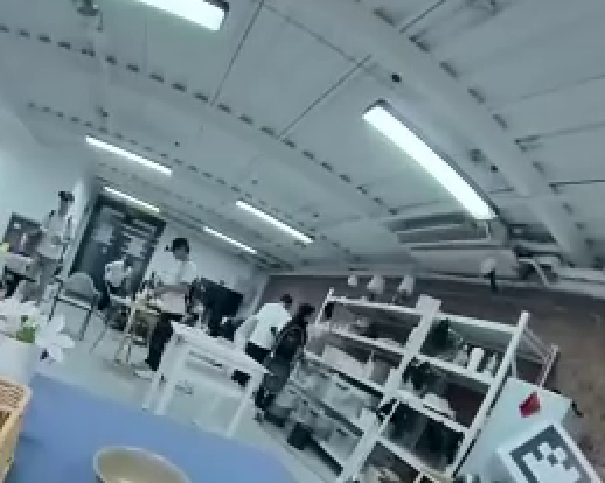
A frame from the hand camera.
Out of point (x=400, y=120) and point (x=143, y=369), closest to the camera is point (x=400, y=120).
Going straight from point (x=400, y=120) to point (x=402, y=416) covers 8 ft.
The vector from point (x=321, y=129) to point (x=143, y=369) has a length of 10 ft.
